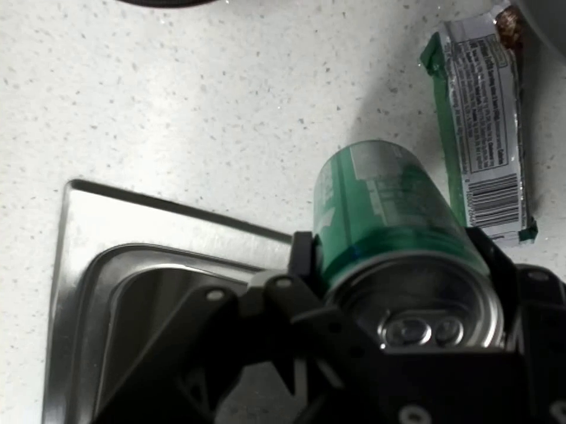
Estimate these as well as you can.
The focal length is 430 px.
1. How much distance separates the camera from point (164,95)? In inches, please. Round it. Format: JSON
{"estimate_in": 9}
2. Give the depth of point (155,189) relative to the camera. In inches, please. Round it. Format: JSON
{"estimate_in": 11}
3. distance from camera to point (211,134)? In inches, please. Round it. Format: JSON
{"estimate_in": 10}
